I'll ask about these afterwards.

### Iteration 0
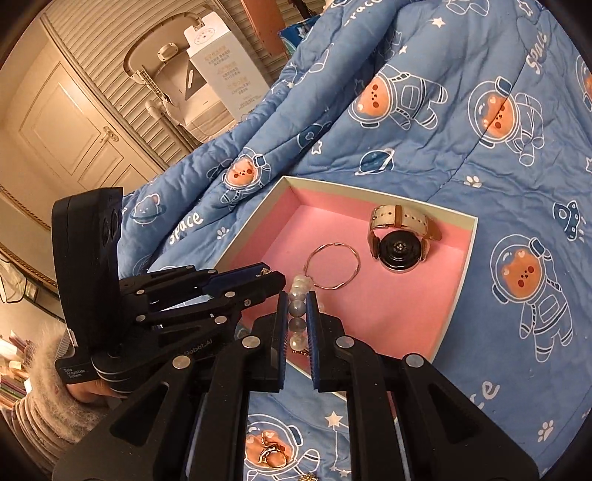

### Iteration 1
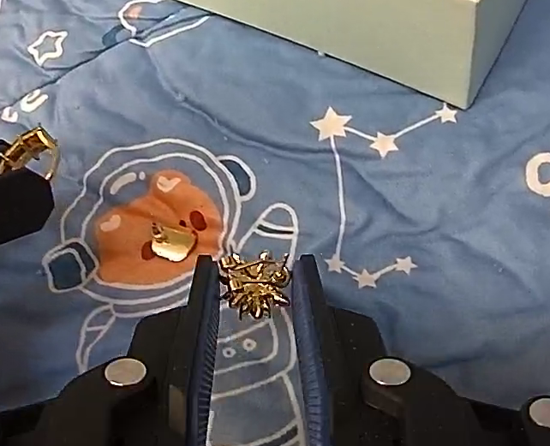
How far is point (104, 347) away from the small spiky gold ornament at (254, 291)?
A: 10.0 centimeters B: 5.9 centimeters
B

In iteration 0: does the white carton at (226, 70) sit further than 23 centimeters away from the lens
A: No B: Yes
B

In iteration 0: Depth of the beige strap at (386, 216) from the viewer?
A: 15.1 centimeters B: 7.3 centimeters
A

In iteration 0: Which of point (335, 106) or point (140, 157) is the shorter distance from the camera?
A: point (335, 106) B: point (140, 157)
A

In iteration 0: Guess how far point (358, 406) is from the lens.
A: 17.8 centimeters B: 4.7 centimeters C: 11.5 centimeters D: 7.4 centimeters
B

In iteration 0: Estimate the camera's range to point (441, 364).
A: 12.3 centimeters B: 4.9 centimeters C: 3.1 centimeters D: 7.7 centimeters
A

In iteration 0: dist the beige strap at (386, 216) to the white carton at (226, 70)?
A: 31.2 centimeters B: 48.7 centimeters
B

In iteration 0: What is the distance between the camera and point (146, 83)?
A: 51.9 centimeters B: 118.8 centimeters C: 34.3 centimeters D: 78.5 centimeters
D

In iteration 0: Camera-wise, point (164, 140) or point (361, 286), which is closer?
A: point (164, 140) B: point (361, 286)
B

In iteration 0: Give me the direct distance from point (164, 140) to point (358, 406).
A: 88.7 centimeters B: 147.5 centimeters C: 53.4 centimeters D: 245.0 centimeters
B

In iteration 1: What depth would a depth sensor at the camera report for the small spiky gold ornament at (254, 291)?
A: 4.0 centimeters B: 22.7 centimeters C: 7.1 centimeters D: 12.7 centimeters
D

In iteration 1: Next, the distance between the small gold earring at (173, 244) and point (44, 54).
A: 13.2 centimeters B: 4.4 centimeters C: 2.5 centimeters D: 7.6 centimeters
A

